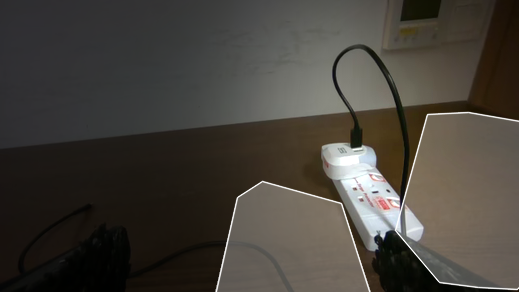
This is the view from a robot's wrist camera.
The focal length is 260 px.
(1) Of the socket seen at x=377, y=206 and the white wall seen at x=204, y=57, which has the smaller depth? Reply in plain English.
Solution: When the socket seen at x=377, y=206 and the white wall seen at x=204, y=57 are compared by distance to the camera, the closer is the socket.
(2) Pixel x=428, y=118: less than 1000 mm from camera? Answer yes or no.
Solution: Yes
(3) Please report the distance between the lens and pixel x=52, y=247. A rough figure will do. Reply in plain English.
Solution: Seen from the camera, pixel x=52, y=247 lies at a depth of 330 mm.
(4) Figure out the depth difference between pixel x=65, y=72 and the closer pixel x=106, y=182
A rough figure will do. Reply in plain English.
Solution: Along the viewing axis, pixel x=65, y=72 lies beyond pixel x=106, y=182 by 98 mm.
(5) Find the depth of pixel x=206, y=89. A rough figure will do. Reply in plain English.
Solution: The depth of pixel x=206, y=89 is 588 mm.
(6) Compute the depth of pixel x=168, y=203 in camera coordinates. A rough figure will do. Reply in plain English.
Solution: The image puts pixel x=168, y=203 at a depth of 391 mm.
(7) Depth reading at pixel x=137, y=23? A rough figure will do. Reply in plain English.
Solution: Pixel x=137, y=23 appears at a camera distance of 515 mm.
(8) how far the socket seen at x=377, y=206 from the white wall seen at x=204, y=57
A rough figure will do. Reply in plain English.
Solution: The estimated distance from the white wall seen at x=204, y=57 to the socket seen at x=377, y=206 is 437 mm.
